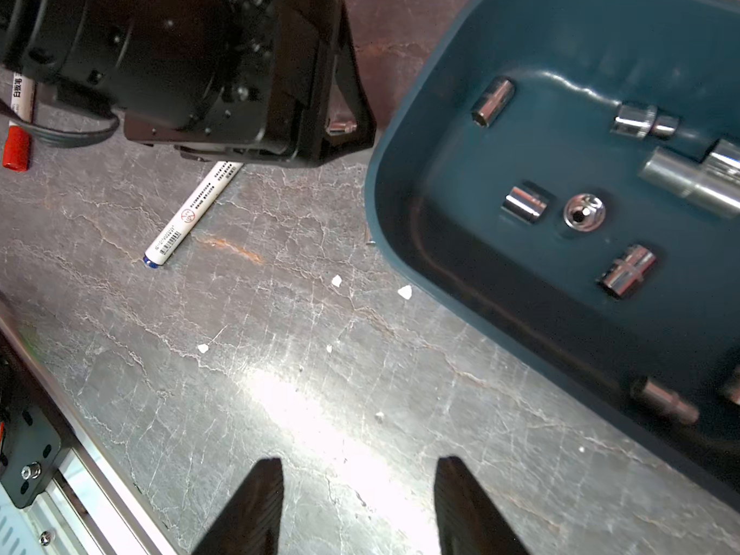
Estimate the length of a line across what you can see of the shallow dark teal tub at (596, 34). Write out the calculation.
Real span ≈ 17.1 cm
Edge pixels: (607, 420), (735, 0)
Apparent span = √((735 - 607)² + (420 - 0)²) = 439 px
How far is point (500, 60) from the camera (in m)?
0.234
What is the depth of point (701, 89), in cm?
18.5
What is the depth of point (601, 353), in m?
0.204
